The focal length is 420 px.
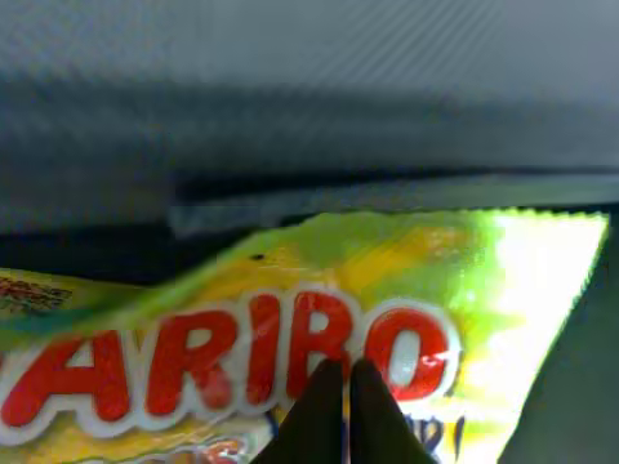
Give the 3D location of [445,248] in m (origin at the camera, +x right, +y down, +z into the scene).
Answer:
(0.034, 0.004, 0.102)

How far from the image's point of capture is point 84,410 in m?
0.094

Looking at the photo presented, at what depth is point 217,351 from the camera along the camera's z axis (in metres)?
0.097

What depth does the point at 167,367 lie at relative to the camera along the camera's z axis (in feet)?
0.316

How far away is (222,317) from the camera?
0.098 meters

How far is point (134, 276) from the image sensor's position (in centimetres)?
10.0

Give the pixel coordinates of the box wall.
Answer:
(314, 105)

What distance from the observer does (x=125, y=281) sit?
0.100 m

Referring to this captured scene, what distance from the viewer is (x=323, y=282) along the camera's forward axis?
100mm

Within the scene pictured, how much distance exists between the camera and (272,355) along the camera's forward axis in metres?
0.097

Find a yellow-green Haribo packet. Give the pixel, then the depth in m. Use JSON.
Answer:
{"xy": [186, 374], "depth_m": 0.096}

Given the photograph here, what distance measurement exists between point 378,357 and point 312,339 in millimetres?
16

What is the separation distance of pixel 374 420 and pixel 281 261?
4.6 centimetres

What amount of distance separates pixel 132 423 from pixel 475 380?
0.265 feet

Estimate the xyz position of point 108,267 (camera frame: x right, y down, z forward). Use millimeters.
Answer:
(-46, 8, 100)
